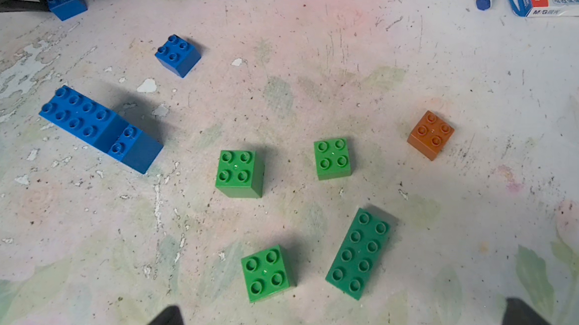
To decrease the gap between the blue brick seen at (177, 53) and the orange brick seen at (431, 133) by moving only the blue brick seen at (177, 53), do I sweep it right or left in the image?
right
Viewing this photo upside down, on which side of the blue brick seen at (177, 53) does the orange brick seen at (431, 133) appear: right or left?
left
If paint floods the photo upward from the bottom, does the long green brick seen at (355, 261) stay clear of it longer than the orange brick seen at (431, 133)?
no
